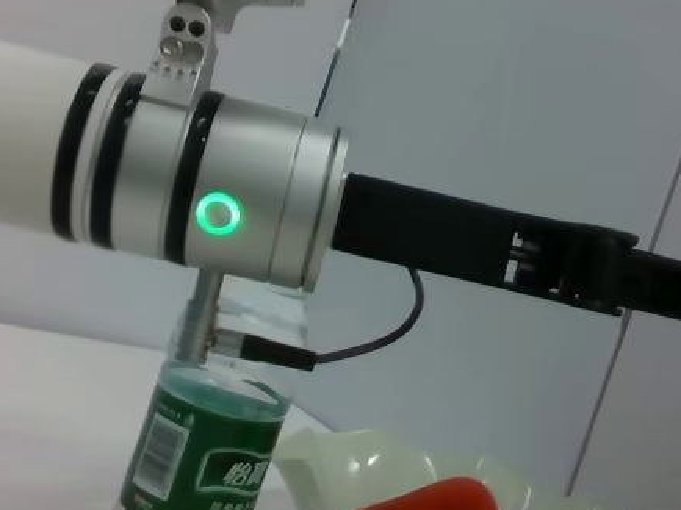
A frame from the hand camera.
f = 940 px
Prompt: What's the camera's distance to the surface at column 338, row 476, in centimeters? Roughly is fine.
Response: 54

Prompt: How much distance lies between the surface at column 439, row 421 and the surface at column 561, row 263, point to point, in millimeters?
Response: 415

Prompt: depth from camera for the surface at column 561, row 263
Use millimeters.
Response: 305

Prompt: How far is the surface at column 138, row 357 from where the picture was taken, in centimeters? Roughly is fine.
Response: 84

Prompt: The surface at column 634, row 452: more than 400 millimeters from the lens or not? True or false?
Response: True.

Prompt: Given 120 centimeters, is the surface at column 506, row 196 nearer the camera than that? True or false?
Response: True.

